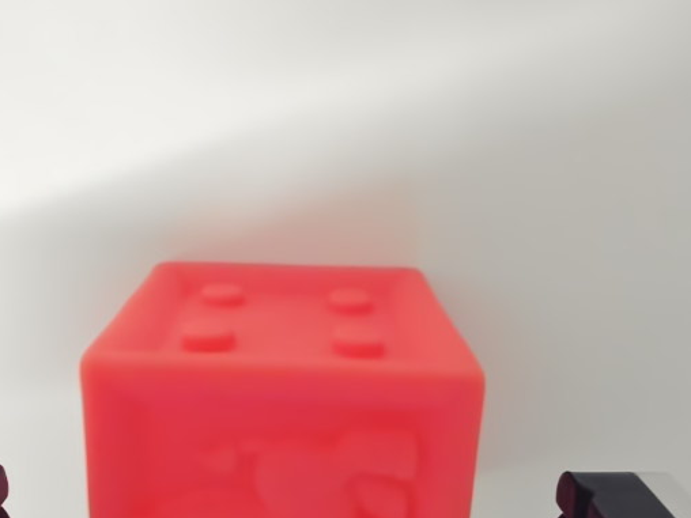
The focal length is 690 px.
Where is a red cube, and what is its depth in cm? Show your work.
Position in the image: (283, 415)
Edges: (87, 445), (476, 445)
Size in the image = 476 - 87 = 389 px
True size ≈ 5.4 cm
Distance = focal length · true size / size in the image = 690 · 5.4 / 389 = 9.6 cm
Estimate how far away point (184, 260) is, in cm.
13.7
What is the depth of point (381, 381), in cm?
9.4
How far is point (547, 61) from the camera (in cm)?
12.6
